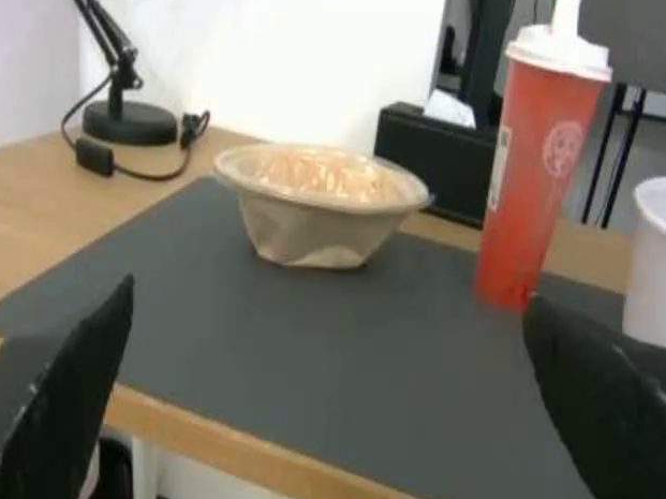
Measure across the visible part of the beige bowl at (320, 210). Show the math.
Real size ≈ 12.2 cm
Edges: (317, 266), (324, 148)
Apparent size = √((324 − 317)² + (266 − 148)²) = 118 px
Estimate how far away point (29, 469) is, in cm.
9.3
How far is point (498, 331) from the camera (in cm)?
46.4
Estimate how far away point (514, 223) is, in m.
0.479
